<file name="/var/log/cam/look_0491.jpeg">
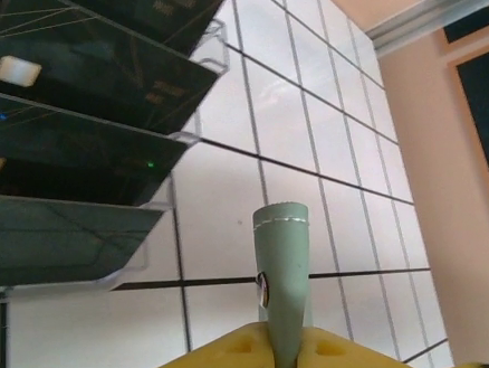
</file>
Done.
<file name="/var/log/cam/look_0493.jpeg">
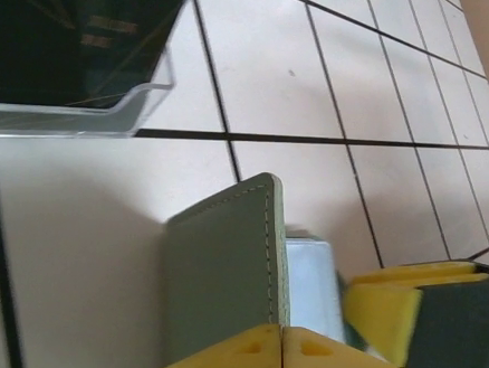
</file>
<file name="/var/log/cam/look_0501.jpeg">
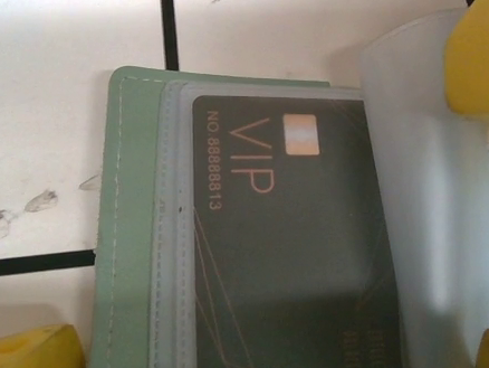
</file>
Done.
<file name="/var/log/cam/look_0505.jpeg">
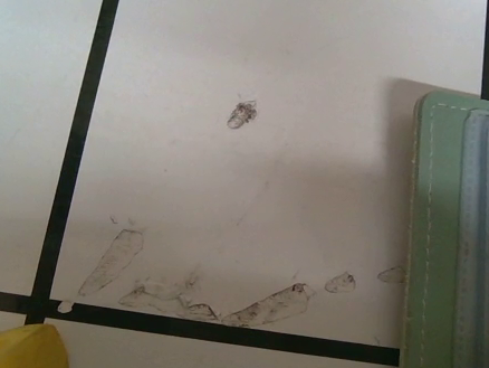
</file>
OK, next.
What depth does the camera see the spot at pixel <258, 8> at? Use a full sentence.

In camera coordinates, the spot at pixel <258, 8> has a depth of 11.4 centimeters.

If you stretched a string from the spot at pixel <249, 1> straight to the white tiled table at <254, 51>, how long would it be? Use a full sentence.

A string stretched from the spot at pixel <249, 1> to the white tiled table at <254, 51> would measure 1.4 centimeters.

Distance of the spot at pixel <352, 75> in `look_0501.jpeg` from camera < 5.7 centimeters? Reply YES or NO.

NO

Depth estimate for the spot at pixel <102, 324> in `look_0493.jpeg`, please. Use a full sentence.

The picture puts the spot at pixel <102, 324> in `look_0493.jpeg` at a depth of 14.3 centimeters.

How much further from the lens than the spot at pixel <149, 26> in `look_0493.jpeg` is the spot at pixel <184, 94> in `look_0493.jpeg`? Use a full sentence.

The distance from the camera to the spot at pixel <184, 94> in `look_0493.jpeg` exceeds that to the spot at pixel <149, 26> in `look_0493.jpeg` by 5.6 centimeters.

